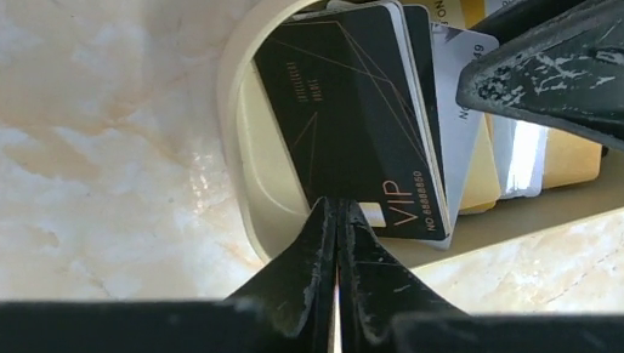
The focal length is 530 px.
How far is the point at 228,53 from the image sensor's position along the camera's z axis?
172mm

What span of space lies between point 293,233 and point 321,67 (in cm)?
6.2

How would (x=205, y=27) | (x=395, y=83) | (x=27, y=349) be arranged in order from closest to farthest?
(x=27, y=349), (x=395, y=83), (x=205, y=27)

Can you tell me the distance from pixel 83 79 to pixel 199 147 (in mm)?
45

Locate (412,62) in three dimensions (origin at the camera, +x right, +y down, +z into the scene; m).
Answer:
(0.029, -0.033, 0.150)

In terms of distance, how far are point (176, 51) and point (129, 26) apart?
17 millimetres

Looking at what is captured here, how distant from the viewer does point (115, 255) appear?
201 millimetres

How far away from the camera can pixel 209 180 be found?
19.9cm

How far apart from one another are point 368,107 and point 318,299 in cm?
9.4

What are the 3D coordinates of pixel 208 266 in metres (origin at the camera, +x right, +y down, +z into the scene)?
(-0.041, 0.035, 0.214)

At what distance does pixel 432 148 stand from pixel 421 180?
12 mm

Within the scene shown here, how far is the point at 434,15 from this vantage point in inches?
6.45

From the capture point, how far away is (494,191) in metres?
0.196

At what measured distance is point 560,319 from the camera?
3.3 cm

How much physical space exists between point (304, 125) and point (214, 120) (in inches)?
1.32

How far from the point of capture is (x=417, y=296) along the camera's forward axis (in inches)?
3.20

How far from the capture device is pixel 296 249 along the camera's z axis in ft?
0.350

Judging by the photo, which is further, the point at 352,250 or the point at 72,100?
the point at 72,100

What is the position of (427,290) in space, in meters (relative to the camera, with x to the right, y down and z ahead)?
(0.019, 0.018, 0.085)

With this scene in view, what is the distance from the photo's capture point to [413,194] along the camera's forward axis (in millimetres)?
175

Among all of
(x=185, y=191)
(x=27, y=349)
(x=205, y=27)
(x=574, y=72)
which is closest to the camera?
(x=27, y=349)

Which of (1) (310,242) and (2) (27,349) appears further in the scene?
(1) (310,242)

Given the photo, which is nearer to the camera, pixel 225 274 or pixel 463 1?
pixel 463 1
